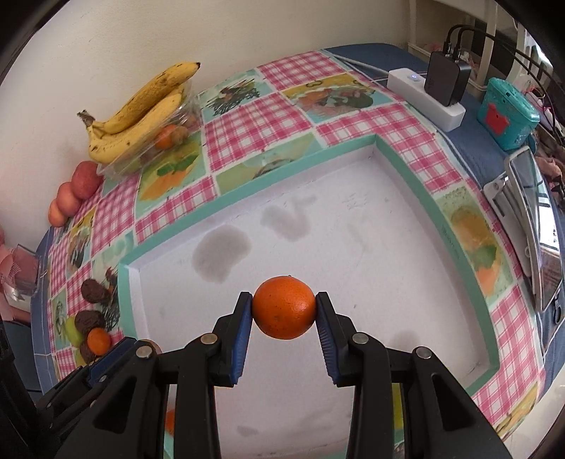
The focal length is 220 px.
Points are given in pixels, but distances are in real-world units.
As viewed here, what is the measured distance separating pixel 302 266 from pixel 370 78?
30.2 centimetres

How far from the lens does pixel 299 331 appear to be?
104 millimetres

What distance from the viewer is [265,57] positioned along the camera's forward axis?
296mm

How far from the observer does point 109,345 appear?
18.2cm

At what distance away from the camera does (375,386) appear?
5.1 cm

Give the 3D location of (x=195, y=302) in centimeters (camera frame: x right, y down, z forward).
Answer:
(-7.7, 5.3, 17.8)

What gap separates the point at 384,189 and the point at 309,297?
0.409 ft

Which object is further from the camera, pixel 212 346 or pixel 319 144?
pixel 319 144

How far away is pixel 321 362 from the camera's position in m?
0.14

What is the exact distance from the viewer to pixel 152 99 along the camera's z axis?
0.21m

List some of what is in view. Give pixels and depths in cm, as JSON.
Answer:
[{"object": "orange", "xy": [284, 307], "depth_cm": 10.2}]

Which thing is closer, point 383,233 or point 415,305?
point 415,305

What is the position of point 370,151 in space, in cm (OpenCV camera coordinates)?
(8.3, -8.5, 17.8)

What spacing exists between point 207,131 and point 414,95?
28.2cm

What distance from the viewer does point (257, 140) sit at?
0.22 meters

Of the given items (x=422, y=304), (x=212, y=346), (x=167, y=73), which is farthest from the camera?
(x=167, y=73)

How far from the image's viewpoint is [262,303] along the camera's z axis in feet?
0.35

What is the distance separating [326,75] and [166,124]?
0.24m
